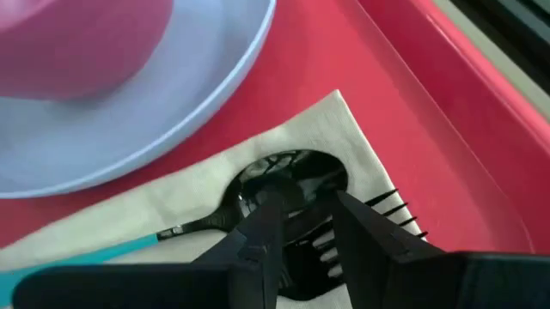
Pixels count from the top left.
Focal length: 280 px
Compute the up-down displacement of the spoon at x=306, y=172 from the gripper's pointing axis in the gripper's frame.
Up: 0.1 inches.
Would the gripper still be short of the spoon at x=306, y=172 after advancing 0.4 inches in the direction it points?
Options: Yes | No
Yes
